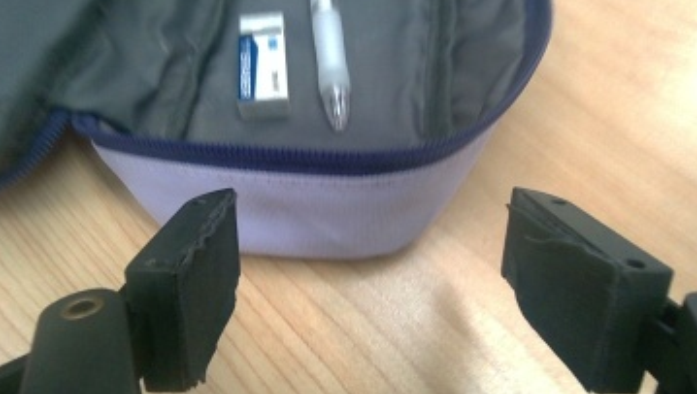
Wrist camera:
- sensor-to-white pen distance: 6.3 inches
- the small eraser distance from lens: 5.9 inches
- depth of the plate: Not in the image
